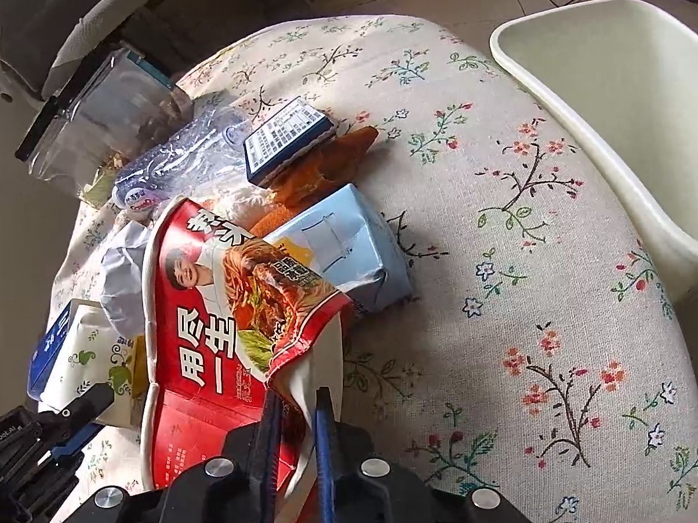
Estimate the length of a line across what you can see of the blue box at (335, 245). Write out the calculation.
Actual span: about 5.8 cm
Edge pixels: (310, 207), (378, 311)
Apparent span = sqrt((378 - 310)^2 + (311 - 207)^2) = 124 px
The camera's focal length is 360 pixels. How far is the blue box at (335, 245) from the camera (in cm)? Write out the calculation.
Depth = focal length * actual span / apparent span = 360 * 5.8 / 124 = 16.8 cm
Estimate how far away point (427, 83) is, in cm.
19.6
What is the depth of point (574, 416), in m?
0.105
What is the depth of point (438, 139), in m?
0.179
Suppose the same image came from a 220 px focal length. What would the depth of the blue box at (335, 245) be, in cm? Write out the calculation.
Depth = focal length * actual span / apparent span = 220 * 5.8 / 124 = 10.3 cm
